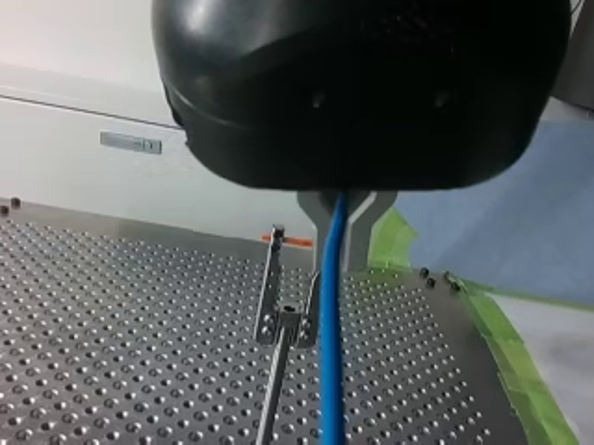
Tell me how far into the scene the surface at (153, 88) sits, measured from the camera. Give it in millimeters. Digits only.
1290
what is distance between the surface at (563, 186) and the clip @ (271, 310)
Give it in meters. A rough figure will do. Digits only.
0.86
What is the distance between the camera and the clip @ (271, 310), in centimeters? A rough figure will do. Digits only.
28
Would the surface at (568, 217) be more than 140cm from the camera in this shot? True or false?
False
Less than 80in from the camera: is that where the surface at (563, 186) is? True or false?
True
